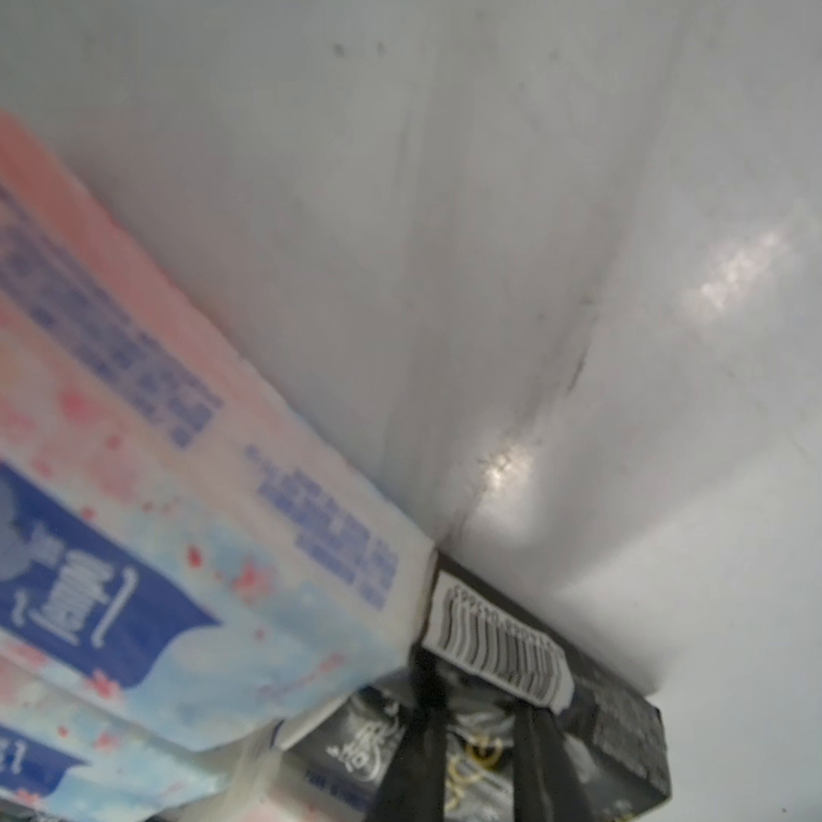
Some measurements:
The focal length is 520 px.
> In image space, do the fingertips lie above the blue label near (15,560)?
No.
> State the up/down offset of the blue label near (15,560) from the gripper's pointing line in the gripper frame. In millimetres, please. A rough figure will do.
51 millimetres up.
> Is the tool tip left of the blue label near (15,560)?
No.
